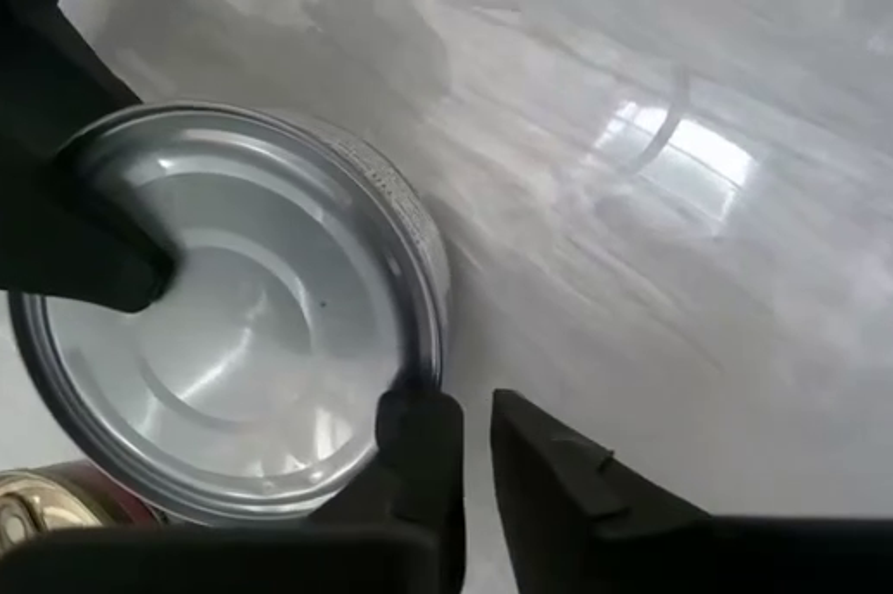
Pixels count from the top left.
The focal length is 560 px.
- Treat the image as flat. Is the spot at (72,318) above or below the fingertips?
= above
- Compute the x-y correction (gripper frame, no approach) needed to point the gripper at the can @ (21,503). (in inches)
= left by 4.2 / down by 1.3
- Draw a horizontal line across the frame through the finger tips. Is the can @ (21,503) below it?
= yes
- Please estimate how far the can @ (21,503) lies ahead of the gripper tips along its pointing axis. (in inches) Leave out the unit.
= 0.5
